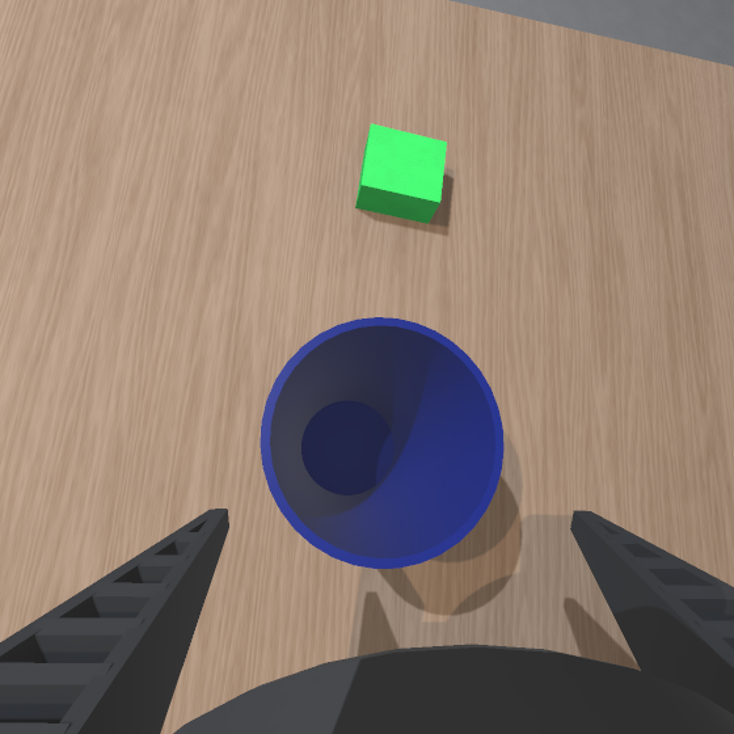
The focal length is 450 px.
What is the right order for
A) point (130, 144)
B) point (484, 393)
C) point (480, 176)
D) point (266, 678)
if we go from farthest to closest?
point (480, 176) > point (130, 144) > point (266, 678) > point (484, 393)

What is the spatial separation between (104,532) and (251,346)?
11.6 cm

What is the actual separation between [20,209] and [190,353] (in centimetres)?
12.2

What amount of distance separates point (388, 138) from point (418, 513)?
0.213 meters

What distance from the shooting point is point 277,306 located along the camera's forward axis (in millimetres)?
256

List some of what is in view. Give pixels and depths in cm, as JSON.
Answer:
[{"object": "block", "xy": [401, 174], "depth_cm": 26.1}, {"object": "cup", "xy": [382, 443], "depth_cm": 24.6}]

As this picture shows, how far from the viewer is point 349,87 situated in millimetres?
296

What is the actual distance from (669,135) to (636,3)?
1.564 m

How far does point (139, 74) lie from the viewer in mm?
272

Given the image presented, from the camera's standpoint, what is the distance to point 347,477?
0.239m

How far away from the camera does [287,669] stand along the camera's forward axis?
21.9cm

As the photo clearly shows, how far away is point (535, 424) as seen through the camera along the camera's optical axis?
0.879 feet

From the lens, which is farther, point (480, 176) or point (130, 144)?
point (480, 176)

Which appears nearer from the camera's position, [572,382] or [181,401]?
[181,401]

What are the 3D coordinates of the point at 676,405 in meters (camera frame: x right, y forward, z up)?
(0.199, 0.287, -0.025)

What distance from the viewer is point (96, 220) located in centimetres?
24.9

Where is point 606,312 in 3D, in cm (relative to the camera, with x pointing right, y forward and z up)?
(15.7, 29.3, 3.6)

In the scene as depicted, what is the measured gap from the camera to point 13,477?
0.710 feet
